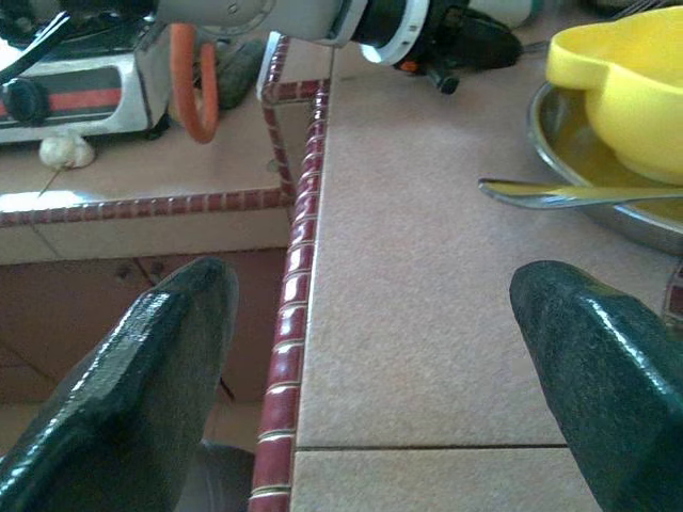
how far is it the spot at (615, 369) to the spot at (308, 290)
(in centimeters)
Estimated: 15.5 cm.
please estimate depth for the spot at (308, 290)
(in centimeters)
Looks like 20.8 cm.
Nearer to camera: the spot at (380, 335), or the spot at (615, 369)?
The spot at (615, 369) sits closer.
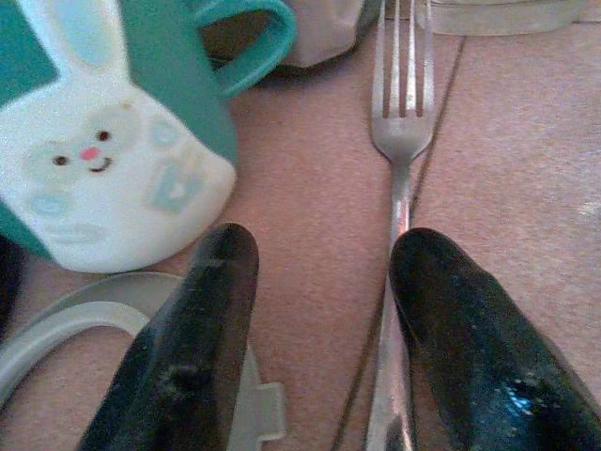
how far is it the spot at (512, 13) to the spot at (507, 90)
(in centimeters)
Estimated: 4.1 cm.
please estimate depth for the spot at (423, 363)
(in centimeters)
Looks like 9.0 cm.
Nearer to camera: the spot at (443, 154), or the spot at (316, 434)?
The spot at (316, 434) sits closer.
